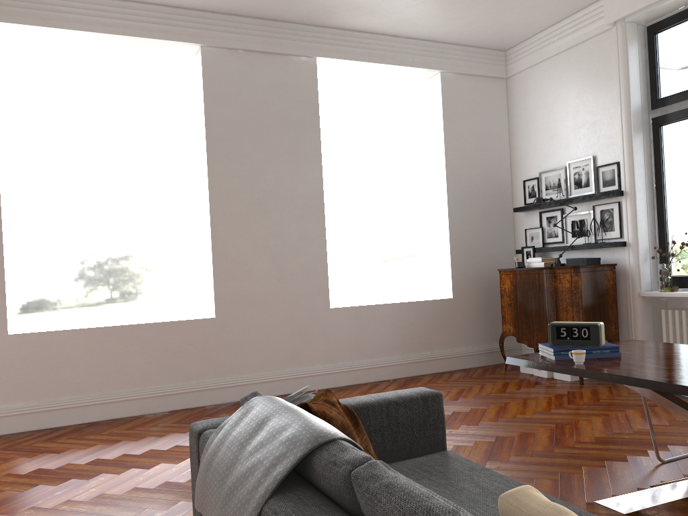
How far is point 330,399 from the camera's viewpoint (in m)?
2.65

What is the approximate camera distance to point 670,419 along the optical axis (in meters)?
4.59

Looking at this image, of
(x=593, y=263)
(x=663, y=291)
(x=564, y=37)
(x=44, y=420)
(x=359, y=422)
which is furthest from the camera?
(x=564, y=37)

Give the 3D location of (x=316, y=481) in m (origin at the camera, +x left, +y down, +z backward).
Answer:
(0.08, 0.61, -1.74)

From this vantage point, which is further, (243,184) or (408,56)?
(408,56)

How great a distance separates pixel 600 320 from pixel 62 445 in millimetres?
5144

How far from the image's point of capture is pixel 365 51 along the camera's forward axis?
6806 millimetres

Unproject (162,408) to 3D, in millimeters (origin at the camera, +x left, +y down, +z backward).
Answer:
(1770, 1347, -5824)

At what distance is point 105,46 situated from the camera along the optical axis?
5.95m

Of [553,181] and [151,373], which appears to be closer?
[151,373]

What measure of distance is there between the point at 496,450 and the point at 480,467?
1548 millimetres

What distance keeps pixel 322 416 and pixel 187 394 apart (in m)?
3.89

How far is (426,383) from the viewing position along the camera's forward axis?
6.51m

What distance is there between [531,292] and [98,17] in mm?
5166

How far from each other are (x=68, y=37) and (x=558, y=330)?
5.20 metres

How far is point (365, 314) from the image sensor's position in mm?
6786

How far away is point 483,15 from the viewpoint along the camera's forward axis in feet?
21.4

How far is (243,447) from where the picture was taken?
2037 mm

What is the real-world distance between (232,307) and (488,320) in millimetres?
3275

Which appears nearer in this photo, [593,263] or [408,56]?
[593,263]

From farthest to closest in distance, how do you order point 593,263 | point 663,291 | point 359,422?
point 593,263 → point 663,291 → point 359,422

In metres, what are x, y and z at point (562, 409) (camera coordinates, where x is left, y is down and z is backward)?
(-1.86, 1.18, -5.08)

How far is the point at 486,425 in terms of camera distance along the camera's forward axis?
15.4ft
